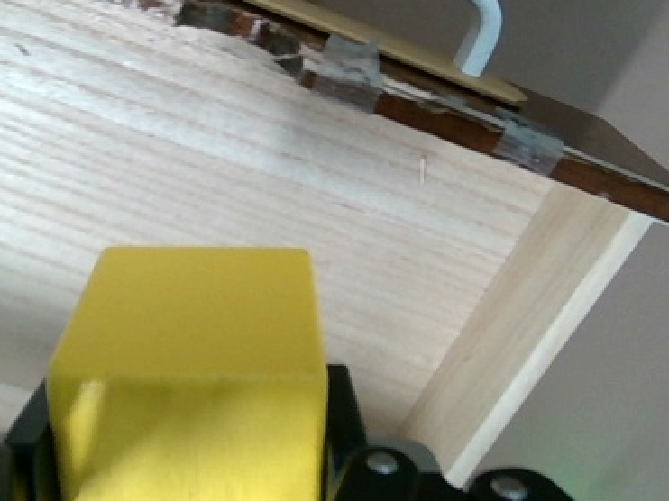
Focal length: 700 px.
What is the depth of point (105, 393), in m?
0.120
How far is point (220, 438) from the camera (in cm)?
12.2
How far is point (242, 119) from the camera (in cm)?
28.8
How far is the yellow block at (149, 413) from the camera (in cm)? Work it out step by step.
Physical span ~ 4.8 cm
Edges: (51, 413), (323, 413)
Span in pixels = 323 - 51 = 272 px
Distance from the camera = focal length * physical span / span in pixels = 700 * 4.8 / 272 = 12.4 cm
